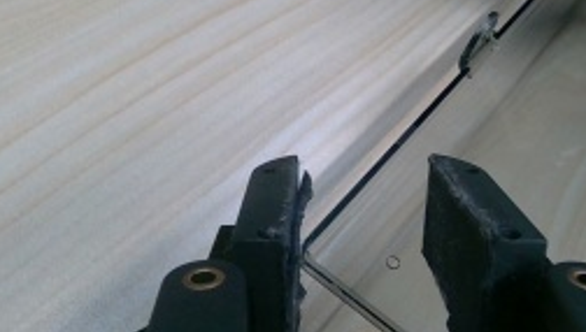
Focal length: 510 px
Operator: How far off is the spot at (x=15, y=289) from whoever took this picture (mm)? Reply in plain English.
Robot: From the viewpoint of this photo, the spot at (x=15, y=289) is 128 mm away.
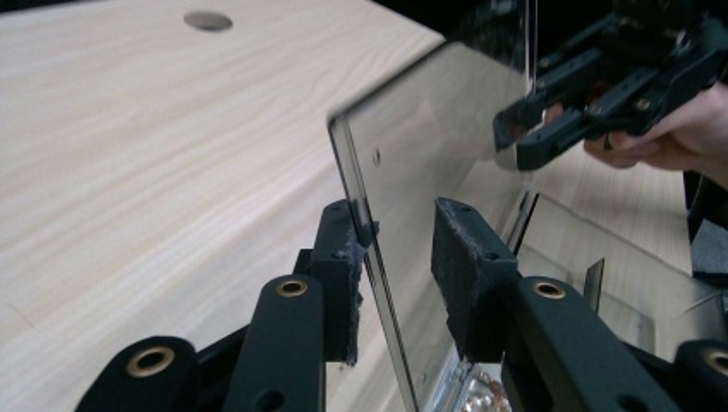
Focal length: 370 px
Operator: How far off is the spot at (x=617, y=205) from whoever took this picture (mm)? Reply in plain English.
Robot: From the viewpoint of this photo, the spot at (x=617, y=205) is 344 mm away.
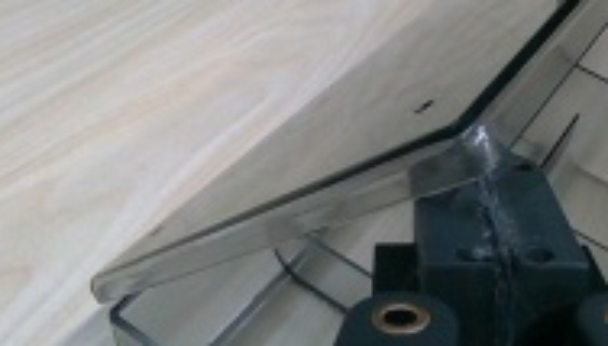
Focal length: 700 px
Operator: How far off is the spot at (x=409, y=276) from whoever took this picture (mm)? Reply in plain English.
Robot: From the viewpoint of this photo, the spot at (x=409, y=276) is 88 mm away.
